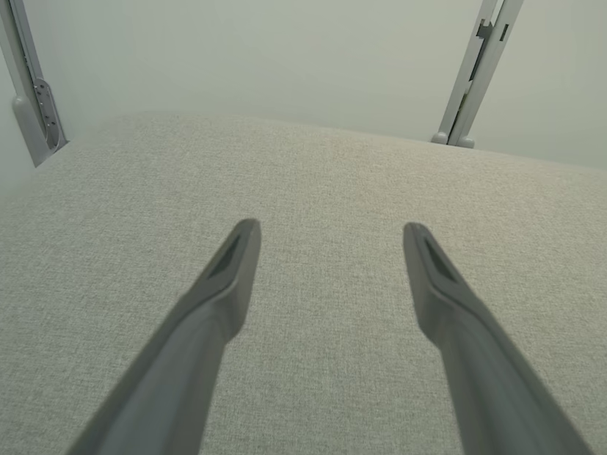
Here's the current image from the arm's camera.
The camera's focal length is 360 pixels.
distance camera the point at (555, 351)
(in centimeters)
Answer:
25.5
distance camera the point at (586, 399)
(in centimeters)
Answer:
23.2
distance camera the point at (249, 145)
(in centimeters)
Answer:
43.5
distance camera the point at (382, 274)
(in centimeters)
Answer:
29.2
distance camera the point at (74, 296)
(in centimeters)
Answer:
25.7
distance camera the point at (73, 398)
(in centimeters)
Answer:
21.1
depth of the point at (381, 39)
(in centimeters)
Answer:
74.8
